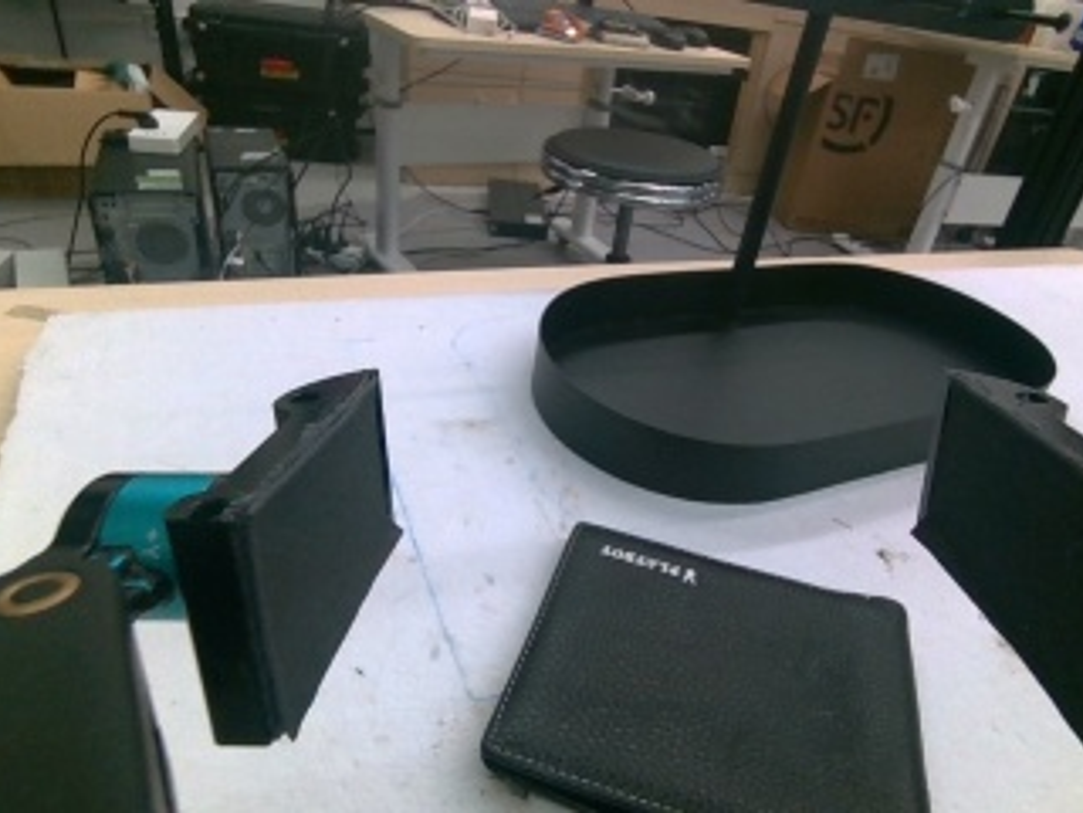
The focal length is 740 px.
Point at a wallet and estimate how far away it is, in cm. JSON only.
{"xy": [712, 689], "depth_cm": 20.6}
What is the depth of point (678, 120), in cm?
277.2
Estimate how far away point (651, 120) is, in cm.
275.1
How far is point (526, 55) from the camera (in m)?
1.343
